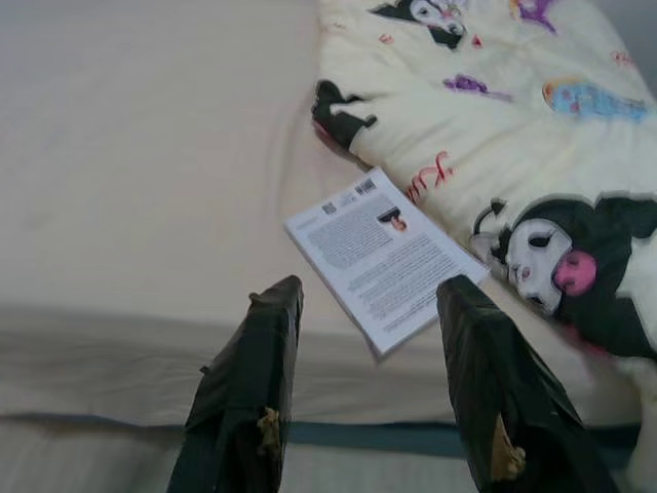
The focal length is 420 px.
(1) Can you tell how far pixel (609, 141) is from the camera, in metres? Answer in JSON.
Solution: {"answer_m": 0.473}
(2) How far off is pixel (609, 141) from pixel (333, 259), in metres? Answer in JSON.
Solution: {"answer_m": 0.343}
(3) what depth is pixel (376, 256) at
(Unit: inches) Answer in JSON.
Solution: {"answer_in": 18.8}
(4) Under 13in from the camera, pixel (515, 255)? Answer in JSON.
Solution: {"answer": false}
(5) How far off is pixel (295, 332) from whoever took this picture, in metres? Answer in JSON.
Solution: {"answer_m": 0.093}
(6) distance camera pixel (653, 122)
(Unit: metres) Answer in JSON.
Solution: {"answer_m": 0.486}
